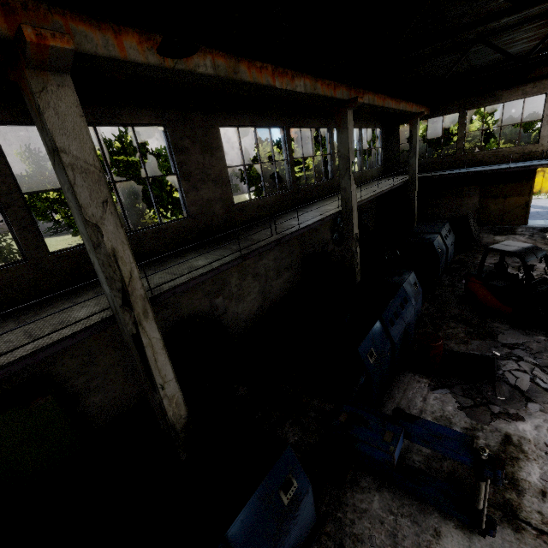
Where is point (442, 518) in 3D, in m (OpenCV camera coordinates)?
(2.88, 4.19, 4.69)

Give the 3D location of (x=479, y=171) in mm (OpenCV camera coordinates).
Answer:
(12389, -6156, 16484)

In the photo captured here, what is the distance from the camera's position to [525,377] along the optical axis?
6852 millimetres

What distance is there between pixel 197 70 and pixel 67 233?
234ft

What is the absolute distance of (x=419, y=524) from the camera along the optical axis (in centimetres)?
466

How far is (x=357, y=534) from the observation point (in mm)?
4664

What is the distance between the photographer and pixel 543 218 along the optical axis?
2016cm

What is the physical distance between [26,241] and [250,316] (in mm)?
7375

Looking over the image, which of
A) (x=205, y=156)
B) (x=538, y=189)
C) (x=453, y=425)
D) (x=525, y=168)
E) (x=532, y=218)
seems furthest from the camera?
(x=538, y=189)

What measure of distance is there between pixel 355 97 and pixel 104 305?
976cm

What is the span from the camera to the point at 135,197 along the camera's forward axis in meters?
16.5

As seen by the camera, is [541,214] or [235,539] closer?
[235,539]

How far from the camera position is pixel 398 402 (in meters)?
6.97

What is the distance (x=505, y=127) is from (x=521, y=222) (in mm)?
23931

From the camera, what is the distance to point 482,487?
4117 millimetres

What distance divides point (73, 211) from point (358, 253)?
1007cm

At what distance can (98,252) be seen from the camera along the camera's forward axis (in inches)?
163

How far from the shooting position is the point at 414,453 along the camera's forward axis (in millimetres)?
5758

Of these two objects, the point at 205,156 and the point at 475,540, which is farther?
the point at 205,156

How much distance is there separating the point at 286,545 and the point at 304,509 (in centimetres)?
52

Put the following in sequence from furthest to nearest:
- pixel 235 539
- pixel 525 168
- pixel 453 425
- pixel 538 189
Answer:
pixel 538 189 > pixel 525 168 > pixel 453 425 > pixel 235 539

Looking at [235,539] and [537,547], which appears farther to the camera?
[537,547]

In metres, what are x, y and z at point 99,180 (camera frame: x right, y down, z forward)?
(-2.53, -1.36, 3.98)
